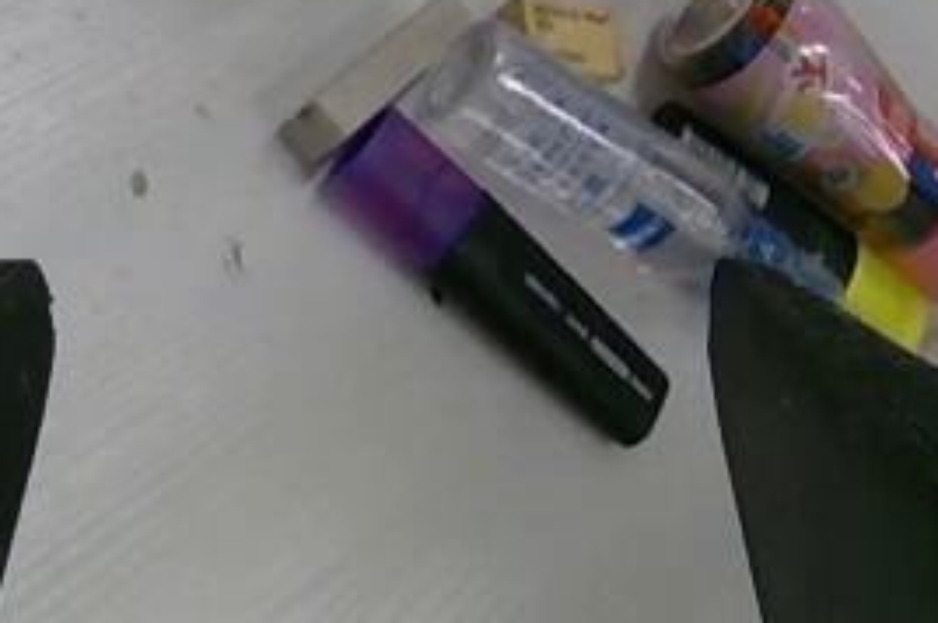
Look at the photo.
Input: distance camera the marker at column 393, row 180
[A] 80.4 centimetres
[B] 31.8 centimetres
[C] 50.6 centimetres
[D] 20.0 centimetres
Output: [B]
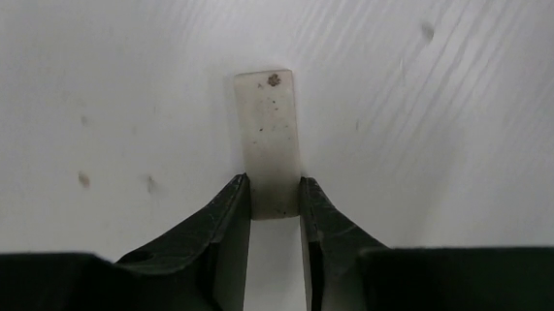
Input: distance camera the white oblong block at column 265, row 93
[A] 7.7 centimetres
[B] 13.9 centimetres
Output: [B]
